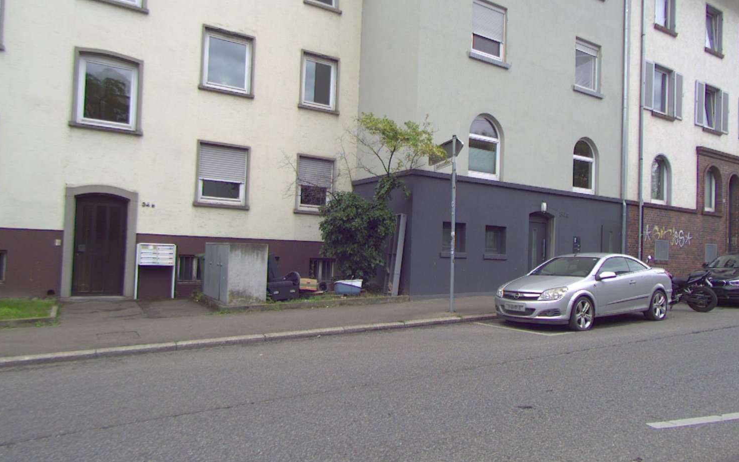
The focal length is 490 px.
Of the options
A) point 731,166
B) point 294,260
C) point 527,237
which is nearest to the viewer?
point 294,260

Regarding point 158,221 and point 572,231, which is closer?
point 158,221

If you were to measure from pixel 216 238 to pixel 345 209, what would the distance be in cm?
301

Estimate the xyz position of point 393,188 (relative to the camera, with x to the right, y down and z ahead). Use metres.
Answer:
(0.62, -1.08, 12.92)

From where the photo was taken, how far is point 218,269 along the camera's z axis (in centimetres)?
1053

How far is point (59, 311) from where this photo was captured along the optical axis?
9.24 m

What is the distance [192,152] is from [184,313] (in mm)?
4789

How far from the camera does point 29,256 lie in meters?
10.7

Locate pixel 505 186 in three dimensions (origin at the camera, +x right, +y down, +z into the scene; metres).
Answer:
(3.84, -1.20, 13.98)

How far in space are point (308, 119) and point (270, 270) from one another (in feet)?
16.7

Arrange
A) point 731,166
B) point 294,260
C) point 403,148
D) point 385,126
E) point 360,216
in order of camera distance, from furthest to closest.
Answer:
point 731,166, point 294,260, point 403,148, point 360,216, point 385,126

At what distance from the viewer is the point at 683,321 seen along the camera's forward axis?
9755 mm

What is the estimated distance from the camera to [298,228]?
14.0 meters

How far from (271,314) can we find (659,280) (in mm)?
8266

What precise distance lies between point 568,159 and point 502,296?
25.4ft

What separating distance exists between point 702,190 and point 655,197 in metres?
3.71

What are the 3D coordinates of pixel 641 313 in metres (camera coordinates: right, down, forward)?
(5.80, 1.70, 10.60)

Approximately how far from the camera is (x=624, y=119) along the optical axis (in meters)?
17.2

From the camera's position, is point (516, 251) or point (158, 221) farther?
point (516, 251)

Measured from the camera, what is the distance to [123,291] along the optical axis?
456 inches

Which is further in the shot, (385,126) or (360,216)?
(360,216)

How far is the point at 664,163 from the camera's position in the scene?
61.0 ft

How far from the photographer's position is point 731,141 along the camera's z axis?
21.2m
